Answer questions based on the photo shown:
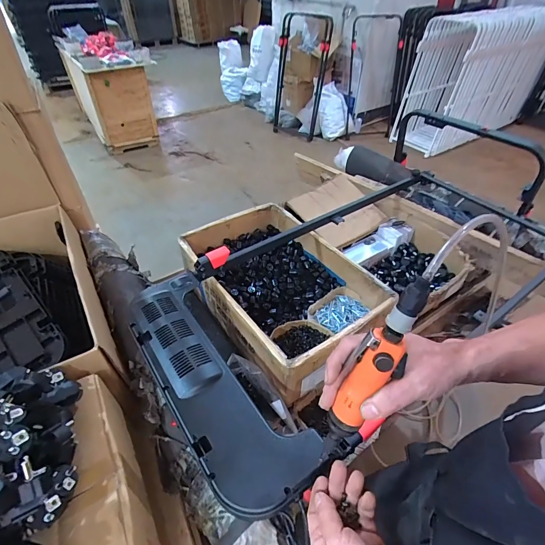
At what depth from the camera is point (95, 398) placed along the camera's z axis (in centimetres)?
52.4

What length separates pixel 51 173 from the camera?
858 mm

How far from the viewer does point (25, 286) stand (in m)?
0.756

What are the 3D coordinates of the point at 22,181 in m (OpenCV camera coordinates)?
(-0.626, -0.228, 0.836)

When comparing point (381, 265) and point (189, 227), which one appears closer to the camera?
point (381, 265)

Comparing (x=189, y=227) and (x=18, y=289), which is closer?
(x=18, y=289)

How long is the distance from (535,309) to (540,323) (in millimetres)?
686

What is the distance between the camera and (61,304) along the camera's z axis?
0.751m

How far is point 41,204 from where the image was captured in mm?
881

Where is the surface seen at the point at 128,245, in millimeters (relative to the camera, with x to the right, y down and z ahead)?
(-1076, -202, 2497)

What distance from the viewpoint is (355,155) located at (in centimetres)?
128.6

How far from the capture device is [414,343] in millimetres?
365

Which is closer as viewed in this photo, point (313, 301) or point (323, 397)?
point (323, 397)

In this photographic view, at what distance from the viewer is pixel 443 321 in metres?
1.016

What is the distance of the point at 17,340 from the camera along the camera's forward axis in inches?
25.44

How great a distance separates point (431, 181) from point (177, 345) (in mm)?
974

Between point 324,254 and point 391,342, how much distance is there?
2.095 feet

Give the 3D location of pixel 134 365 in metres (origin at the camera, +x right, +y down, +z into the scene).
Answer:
(-0.268, 0.180, 0.647)

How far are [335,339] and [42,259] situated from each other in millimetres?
768

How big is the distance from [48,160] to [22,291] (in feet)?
1.105

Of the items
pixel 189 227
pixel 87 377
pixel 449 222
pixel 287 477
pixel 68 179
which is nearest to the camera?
pixel 287 477

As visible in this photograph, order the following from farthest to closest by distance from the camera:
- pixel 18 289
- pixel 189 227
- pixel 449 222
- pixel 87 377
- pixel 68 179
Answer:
1. pixel 189 227
2. pixel 449 222
3. pixel 68 179
4. pixel 18 289
5. pixel 87 377

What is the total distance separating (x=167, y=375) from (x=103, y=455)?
142mm
